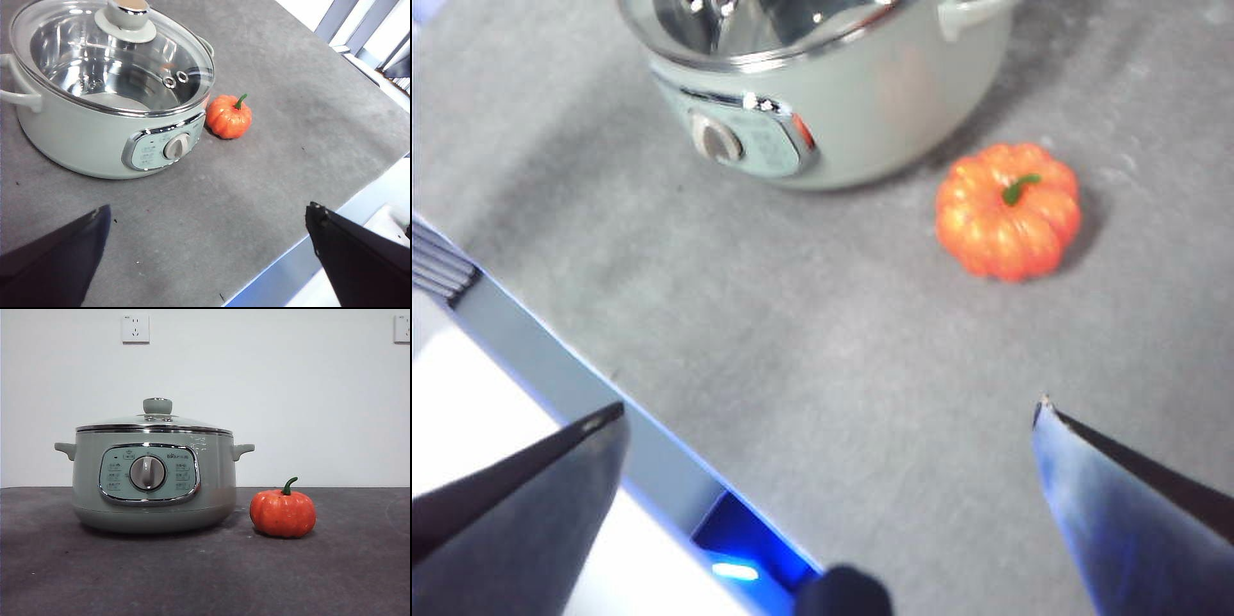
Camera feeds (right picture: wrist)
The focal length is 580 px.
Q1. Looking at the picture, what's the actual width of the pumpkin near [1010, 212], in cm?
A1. 8 cm

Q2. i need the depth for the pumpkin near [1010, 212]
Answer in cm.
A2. 33 cm

